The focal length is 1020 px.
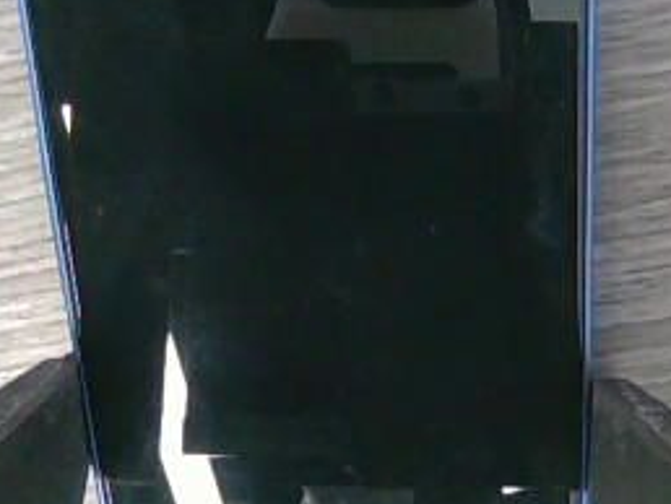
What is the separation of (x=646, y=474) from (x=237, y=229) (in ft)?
0.194

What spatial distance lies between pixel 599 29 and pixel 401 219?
0.117 ft

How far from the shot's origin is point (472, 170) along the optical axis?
0.425ft

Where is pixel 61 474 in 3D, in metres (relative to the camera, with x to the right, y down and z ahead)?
(-0.036, 0.029, 0.133)

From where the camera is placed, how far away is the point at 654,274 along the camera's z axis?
142 mm

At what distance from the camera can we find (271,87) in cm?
12.9

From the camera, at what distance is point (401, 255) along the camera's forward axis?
13.3cm

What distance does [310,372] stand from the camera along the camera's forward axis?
13.9 cm

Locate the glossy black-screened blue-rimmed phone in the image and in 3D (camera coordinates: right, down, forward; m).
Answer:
[300,123], at (-0.004, -0.016, 0.130)

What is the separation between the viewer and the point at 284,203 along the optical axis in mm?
133

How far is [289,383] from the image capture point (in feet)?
0.459

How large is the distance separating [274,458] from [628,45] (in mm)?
74

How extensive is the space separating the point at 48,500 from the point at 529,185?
0.072m

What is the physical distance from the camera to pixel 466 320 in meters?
0.135

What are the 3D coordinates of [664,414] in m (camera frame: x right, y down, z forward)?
(0.040, 0.020, 0.123)
